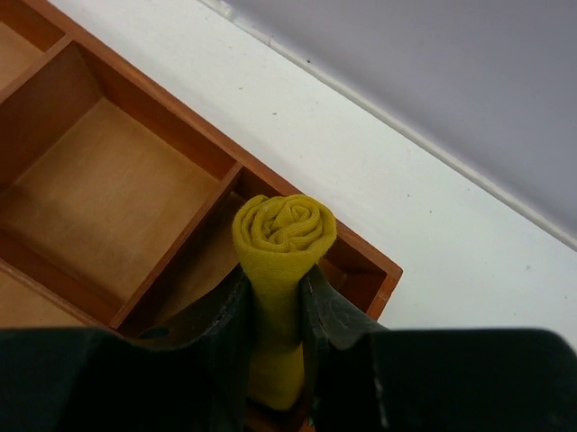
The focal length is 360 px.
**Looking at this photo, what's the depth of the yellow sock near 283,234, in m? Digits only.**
0.115

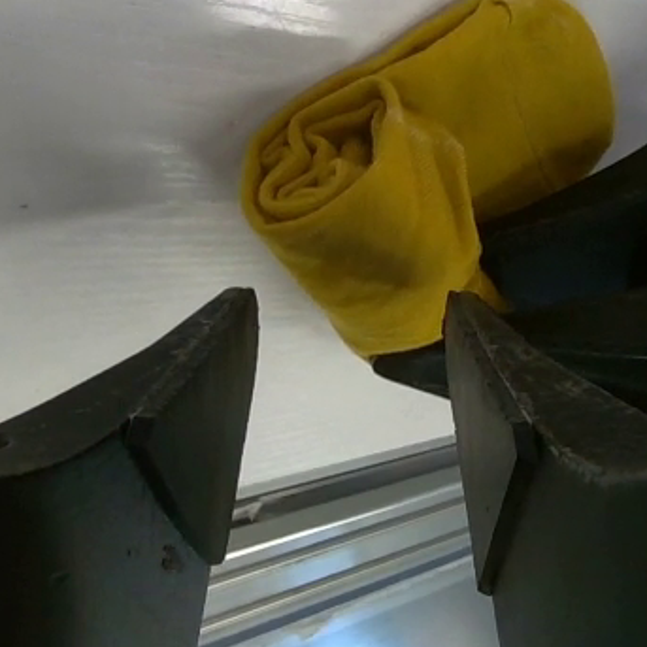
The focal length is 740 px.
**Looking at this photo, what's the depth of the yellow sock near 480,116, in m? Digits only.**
0.184

